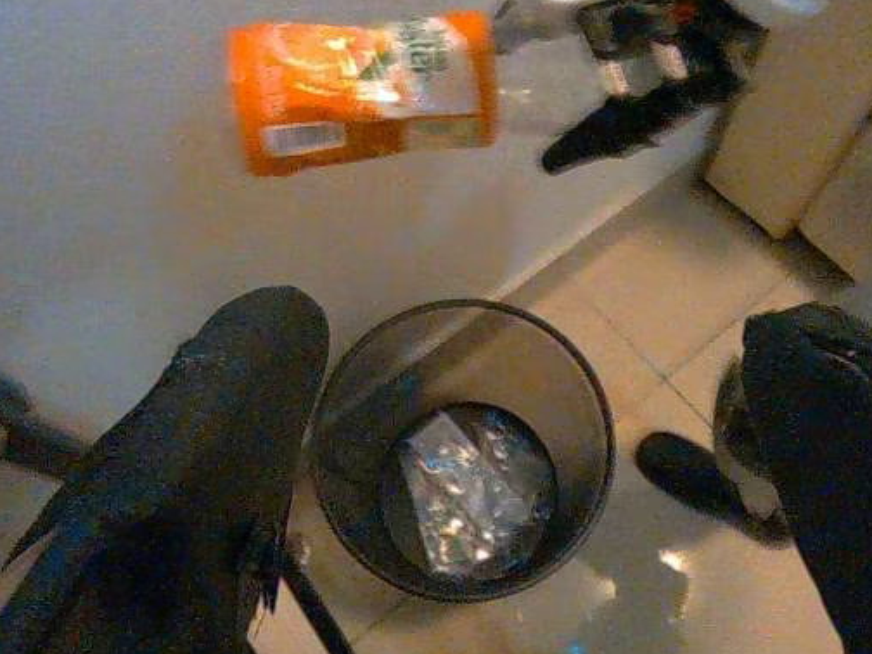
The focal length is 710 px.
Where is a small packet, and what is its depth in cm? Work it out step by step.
Location: (326, 92)
Opposite edges: (236, 100), (496, 86)
Span in the image = √((496 - 236)² + (100 - 86)²) = 260 px
Physical span ≈ 9.6 cm
Depth = focal length · physical span / span in the image = 710 · 9.6 / 260 = 26.2 cm
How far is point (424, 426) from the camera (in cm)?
78.4
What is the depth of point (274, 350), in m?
0.082
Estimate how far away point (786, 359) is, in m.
0.091
